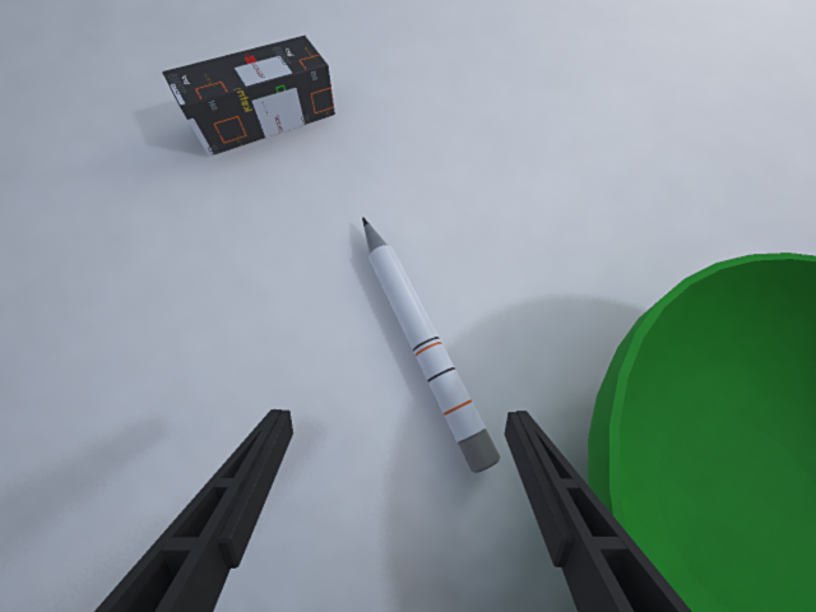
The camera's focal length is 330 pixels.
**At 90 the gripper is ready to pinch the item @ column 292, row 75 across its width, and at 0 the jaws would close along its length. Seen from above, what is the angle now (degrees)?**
32

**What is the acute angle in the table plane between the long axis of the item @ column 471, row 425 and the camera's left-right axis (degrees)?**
65

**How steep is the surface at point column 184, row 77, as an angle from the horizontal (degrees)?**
0

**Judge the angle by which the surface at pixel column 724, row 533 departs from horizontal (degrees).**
0

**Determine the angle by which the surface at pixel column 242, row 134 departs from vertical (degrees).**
0

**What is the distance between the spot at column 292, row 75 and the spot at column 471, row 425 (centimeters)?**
21.3

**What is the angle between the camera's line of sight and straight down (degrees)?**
23

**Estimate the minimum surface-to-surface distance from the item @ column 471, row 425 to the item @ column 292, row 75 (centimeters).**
9.0

